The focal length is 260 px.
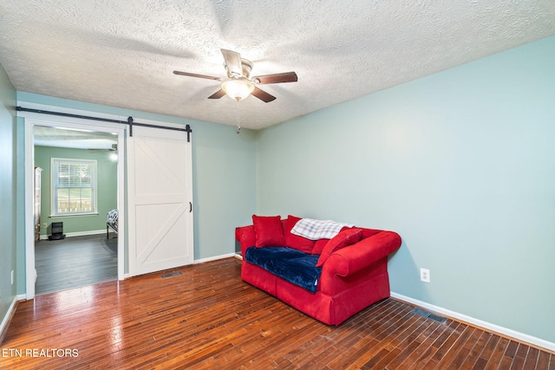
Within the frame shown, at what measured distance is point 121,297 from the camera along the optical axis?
3197 mm

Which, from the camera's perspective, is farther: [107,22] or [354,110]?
[354,110]

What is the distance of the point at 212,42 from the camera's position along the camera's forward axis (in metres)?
2.13

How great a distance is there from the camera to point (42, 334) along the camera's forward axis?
241 cm

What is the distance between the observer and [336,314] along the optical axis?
8.10 ft

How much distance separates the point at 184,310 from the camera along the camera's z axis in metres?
2.86

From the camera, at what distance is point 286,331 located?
7.98 ft

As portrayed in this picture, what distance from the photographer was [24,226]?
3143 millimetres

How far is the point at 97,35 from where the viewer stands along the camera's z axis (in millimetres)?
2016

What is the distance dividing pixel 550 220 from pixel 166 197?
457 cm

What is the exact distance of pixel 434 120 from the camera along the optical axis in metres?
2.77

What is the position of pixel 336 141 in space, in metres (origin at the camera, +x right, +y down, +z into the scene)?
(0.86, -0.64, 3.76)

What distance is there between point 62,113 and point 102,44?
1.89 m

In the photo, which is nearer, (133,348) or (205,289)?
(133,348)

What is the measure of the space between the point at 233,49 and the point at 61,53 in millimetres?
1543

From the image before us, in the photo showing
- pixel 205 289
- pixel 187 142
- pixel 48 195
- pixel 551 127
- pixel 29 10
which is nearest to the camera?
pixel 29 10

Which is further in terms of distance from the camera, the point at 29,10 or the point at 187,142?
the point at 187,142

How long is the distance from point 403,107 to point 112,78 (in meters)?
3.30

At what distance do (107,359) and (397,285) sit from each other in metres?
2.99

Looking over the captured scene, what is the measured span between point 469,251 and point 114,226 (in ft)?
22.2

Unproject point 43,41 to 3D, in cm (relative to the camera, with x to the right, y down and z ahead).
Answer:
(-190, -117, 208)

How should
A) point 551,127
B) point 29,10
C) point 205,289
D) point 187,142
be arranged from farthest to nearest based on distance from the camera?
point 187,142 > point 205,289 > point 551,127 > point 29,10

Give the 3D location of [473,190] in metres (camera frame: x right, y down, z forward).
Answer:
(1.91, 0.05, 2.50)
